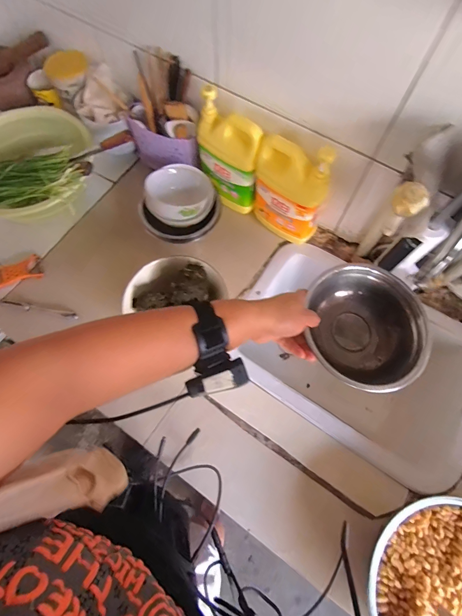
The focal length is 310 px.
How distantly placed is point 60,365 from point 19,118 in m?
0.74

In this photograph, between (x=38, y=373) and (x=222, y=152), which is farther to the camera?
(x=222, y=152)

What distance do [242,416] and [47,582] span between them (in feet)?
1.44

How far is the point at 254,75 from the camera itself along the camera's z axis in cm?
55.1

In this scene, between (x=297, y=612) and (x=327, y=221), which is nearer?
(x=327, y=221)

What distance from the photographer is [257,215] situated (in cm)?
72.7

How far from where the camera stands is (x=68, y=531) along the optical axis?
0.815ft

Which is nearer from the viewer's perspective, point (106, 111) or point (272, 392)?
point (272, 392)

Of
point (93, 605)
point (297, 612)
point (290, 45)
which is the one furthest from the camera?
point (297, 612)

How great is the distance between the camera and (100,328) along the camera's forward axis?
291mm

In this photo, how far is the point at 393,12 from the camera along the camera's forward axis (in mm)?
461

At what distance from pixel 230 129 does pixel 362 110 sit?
23.3cm

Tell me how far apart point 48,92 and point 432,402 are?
118.4cm

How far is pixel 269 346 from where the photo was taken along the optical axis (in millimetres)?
777

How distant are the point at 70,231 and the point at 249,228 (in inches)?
16.47

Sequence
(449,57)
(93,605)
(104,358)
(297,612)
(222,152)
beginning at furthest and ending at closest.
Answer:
(297,612) > (222,152) > (449,57) > (104,358) > (93,605)

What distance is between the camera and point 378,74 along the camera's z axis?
1.671 ft

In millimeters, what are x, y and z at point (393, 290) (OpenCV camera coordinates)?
(237, -26, 449)

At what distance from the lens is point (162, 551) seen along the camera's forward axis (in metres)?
0.45

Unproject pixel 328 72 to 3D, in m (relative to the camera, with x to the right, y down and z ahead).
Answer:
(0.168, -0.406, 0.534)

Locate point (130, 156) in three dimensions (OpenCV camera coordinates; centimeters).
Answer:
(-26.1, -39.5, 80.7)

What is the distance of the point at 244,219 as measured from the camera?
2.400 ft

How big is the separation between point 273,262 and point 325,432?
14.51 inches
